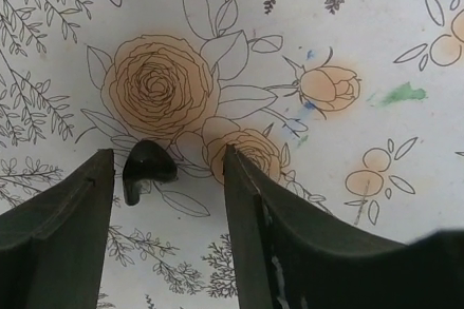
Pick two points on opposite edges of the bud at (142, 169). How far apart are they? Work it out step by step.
Actual size ~ 2.0 cm
Opposite edges: (123, 182), (168, 153)
Apparent size = sqrt((168 - 123)**2 + (182 - 153)**2) = 54 px
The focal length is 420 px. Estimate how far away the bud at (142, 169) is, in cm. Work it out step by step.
Depth = focal length * actual size / apparent size = 420 * 2.0 / 54 = 15.6 cm
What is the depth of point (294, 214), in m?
0.087
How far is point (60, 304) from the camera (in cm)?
7.8
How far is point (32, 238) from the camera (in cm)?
7.1
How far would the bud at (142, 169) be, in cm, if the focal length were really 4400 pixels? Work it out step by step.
Depth = focal length * actual size / apparent size = 4400 * 2.0 / 54 = 163.0 cm
